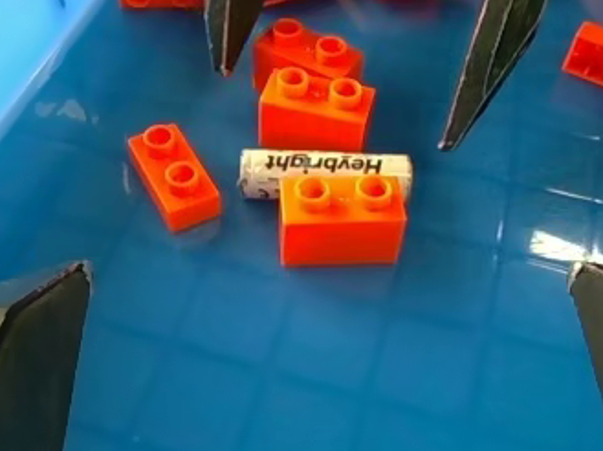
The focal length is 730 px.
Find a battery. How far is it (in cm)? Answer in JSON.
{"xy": [263, 165], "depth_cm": 19.3}
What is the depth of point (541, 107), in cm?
22.7
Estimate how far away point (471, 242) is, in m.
0.20
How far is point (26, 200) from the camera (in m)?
0.20
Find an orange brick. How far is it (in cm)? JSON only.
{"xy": [182, 189], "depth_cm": 19.0}
